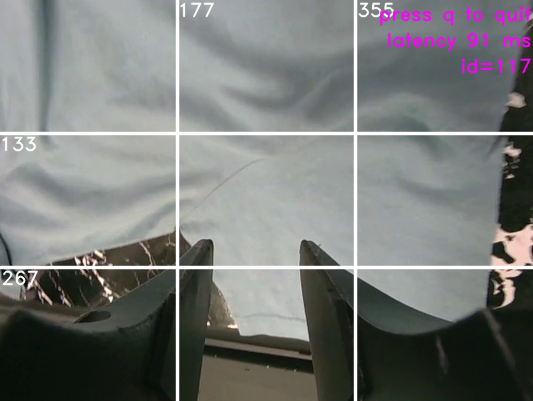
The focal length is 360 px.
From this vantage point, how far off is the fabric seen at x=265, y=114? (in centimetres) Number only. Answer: 22.5
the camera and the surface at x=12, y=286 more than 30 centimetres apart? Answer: yep
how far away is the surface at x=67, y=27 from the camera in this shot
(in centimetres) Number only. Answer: 24.6
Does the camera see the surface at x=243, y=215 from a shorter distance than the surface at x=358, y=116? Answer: nope
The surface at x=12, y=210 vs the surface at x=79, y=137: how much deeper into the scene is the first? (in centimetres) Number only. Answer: 8.2
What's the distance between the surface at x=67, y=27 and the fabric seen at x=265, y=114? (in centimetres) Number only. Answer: 15.4
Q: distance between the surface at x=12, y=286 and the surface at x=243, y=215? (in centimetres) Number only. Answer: 36.7
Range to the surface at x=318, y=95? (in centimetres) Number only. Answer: 20.9
